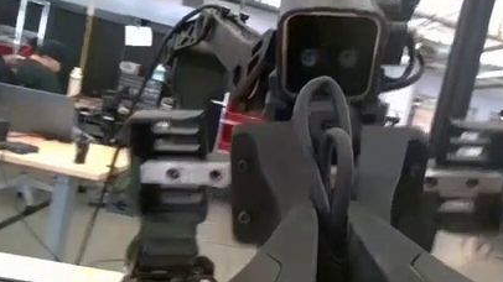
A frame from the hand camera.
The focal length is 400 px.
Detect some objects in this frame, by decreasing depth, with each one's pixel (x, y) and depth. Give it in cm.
- white bottle: [74, 83], 413.8 cm
- black cup: [82, 149], 176.5 cm

